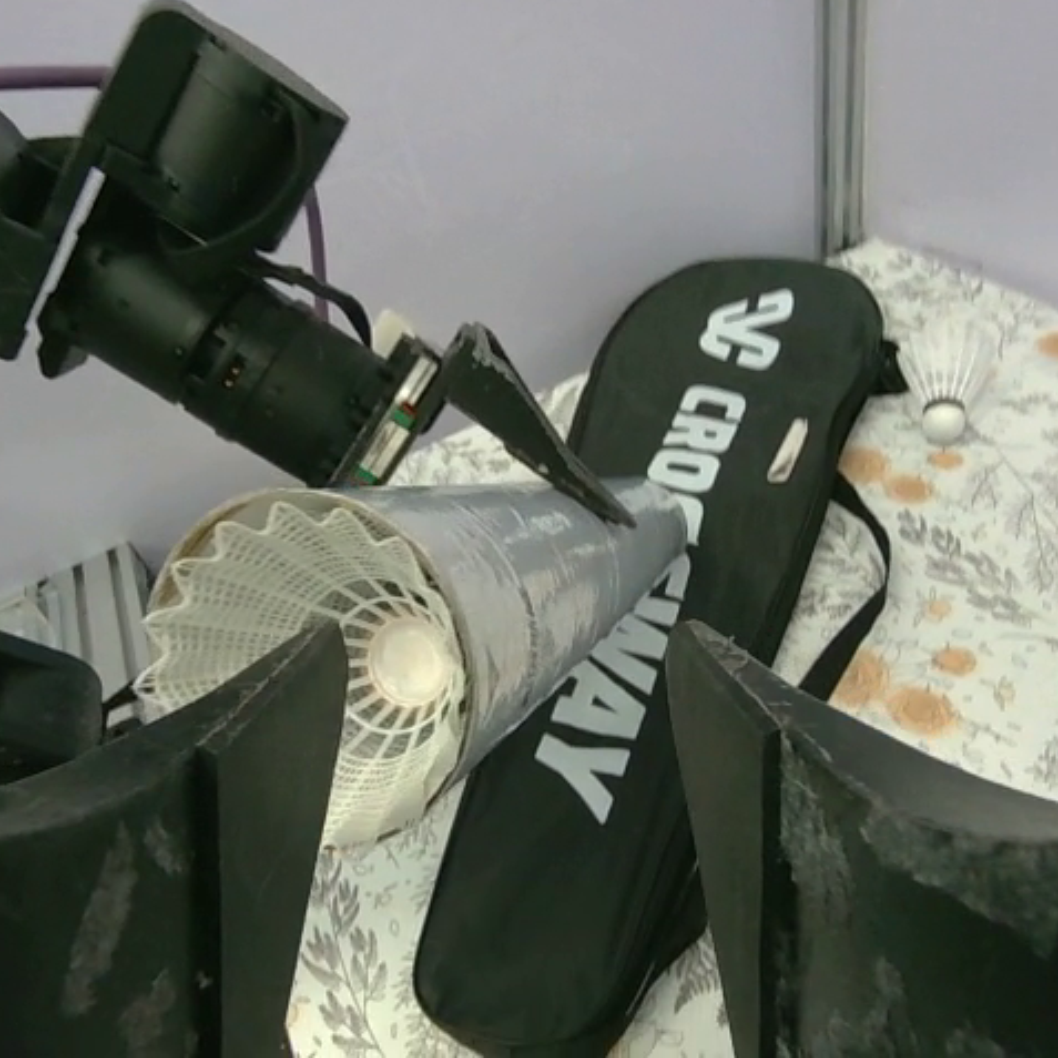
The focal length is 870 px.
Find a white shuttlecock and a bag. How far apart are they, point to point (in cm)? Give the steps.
White shuttlecock: at (948, 360), depth ≈ 60.3 cm
Bag: at (735, 375), depth ≈ 68.3 cm
Offset in the image plane ≈ 12.9 cm
Depth offset = 68.3 − 60.3 = 8.0 cm
Total distance = √(offset in the image plane² + depth offset²) = √(12.9² + 8.0²) = 15.2 cm
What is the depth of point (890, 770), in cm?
8.4
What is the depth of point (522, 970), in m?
0.38
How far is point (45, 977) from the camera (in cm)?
5.9
